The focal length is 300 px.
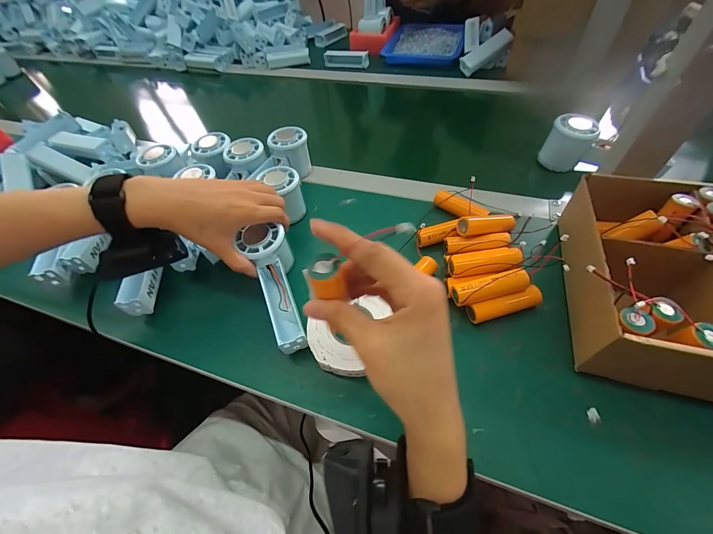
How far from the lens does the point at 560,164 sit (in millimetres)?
444

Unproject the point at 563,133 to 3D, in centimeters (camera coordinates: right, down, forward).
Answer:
(28.1, -18.2, 41.5)

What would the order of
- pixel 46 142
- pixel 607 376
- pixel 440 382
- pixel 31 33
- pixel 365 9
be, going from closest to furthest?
pixel 440 382 → pixel 607 376 → pixel 46 142 → pixel 365 9 → pixel 31 33

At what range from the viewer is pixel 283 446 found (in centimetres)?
39.9

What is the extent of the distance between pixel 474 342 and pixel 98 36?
4.119 ft

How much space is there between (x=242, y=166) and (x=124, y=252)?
0.204 m

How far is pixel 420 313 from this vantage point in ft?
0.543

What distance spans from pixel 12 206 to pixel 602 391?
0.513 meters

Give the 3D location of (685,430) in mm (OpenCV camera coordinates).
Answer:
(265, 132, 245)

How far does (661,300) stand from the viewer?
230mm

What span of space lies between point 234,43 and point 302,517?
3.197 ft

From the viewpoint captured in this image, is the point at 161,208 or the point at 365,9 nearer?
the point at 161,208

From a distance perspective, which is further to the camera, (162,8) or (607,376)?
(162,8)

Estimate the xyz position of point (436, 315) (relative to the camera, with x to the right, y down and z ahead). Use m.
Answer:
(0.043, 0.026, 0.164)

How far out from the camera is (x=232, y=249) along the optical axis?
29.7 centimetres

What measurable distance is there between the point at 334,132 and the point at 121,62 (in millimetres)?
679

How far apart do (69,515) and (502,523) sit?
0.752m

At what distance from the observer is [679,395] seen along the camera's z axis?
25.8cm

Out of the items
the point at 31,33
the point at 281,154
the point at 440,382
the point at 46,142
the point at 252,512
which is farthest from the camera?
the point at 31,33

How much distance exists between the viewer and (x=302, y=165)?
0.463m

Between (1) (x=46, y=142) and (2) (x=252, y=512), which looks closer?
(2) (x=252, y=512)

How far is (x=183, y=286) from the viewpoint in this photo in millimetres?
373

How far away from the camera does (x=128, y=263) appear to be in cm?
28.6
